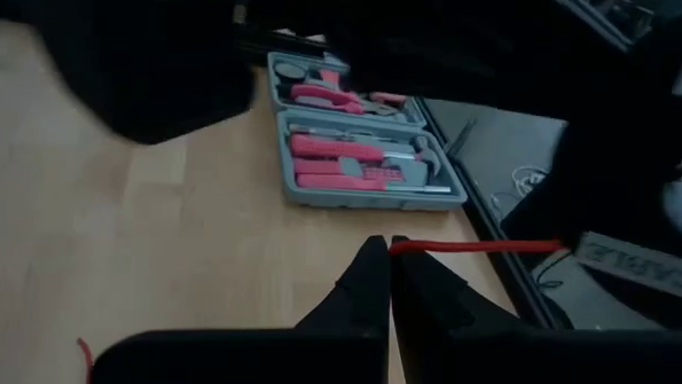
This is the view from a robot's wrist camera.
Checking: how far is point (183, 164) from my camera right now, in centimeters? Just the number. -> 34.8
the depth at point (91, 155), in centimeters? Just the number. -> 32.4
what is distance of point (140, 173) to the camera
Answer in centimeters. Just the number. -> 32.6
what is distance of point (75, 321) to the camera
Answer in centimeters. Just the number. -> 23.6
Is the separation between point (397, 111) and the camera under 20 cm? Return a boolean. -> False
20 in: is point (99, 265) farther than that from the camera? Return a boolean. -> False
